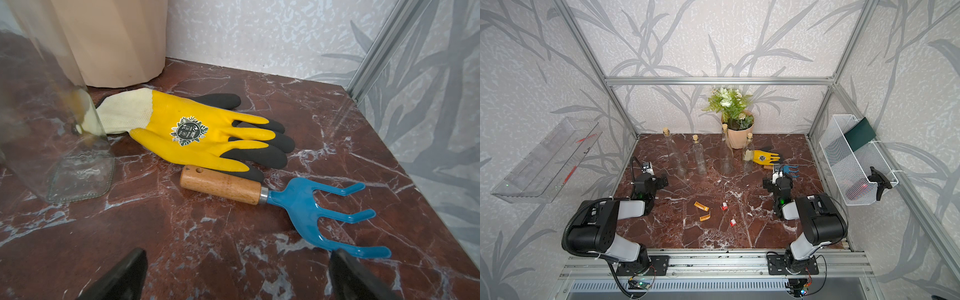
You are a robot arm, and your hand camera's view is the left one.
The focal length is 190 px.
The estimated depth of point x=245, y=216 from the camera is 18.9 cm.
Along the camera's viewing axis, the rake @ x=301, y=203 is 19.7 cm out.
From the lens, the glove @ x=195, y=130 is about 23.0 cm away.
